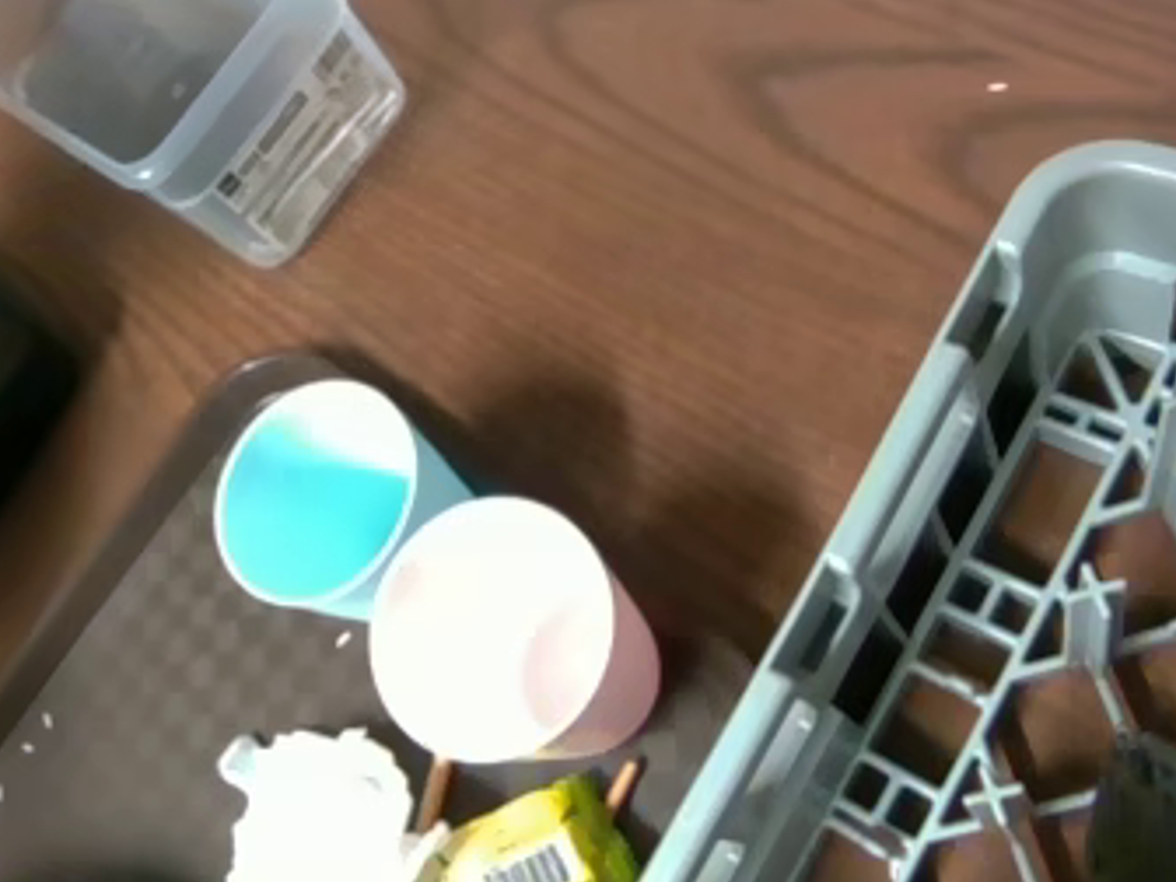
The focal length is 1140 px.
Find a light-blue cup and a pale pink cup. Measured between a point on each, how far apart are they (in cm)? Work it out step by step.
Light-blue cup: pixel (337, 484), depth ≈ 40.8 cm
Pale pink cup: pixel (516, 656), depth ≈ 36.3 cm
Offset across the image ≈ 8.3 cm
Depth offset = 40.8 − 36.3 = 4.5 cm
Distance = √(offset across the image² + depth offset²) = √(8.3² + 4.5²) = 9.4 cm
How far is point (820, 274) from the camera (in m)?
0.42
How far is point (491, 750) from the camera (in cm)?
31.2
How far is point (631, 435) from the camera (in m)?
0.43
